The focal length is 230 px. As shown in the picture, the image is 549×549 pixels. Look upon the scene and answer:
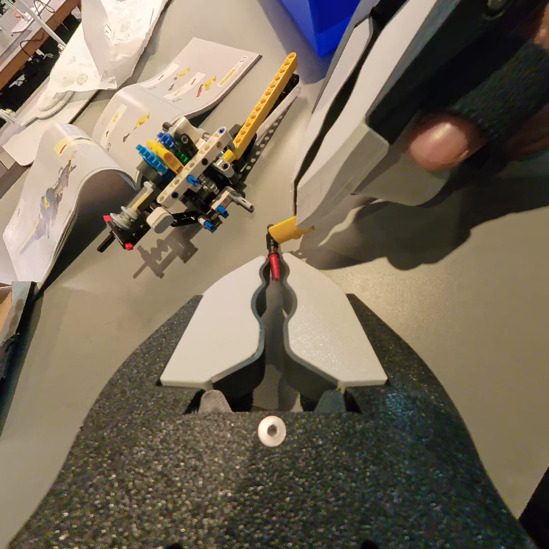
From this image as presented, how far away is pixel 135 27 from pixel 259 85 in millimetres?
248

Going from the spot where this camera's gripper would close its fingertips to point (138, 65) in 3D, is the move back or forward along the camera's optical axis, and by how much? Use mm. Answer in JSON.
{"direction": "forward", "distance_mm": 181}

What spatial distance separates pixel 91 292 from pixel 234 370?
0.21 metres

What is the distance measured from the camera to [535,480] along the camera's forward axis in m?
0.10

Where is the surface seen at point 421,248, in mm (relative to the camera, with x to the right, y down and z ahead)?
(88, -16, 137)

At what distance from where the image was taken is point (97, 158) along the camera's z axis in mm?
218

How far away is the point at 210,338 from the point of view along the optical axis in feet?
0.25

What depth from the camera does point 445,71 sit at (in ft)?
0.23

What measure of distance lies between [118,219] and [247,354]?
0.15m

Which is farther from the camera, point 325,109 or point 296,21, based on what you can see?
point 296,21

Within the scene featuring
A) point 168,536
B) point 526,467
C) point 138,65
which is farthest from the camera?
point 138,65

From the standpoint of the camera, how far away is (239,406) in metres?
0.14

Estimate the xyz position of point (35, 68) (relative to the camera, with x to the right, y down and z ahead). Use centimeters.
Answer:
(-113.2, -97.6, 109.0)

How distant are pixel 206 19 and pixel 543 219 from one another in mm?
430

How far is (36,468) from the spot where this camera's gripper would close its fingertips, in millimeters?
232

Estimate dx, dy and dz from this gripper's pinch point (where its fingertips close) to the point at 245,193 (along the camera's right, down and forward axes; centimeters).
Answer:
(-2.4, -5.8, 4.8)

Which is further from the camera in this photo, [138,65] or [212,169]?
[138,65]

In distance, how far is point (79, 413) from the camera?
0.17m

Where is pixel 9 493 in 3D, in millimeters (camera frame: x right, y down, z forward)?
(-194, 160, 169)

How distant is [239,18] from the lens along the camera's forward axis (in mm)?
282

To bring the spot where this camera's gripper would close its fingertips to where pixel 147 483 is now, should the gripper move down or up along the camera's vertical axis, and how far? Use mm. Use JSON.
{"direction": "down", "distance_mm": 48}

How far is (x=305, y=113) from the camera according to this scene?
0.20m

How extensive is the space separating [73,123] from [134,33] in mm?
150

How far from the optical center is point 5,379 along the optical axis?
208 millimetres

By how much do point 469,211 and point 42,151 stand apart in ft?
1.29

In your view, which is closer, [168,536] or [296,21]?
[168,536]

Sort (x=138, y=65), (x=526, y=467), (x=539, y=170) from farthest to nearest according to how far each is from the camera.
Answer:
(x=138, y=65) → (x=539, y=170) → (x=526, y=467)
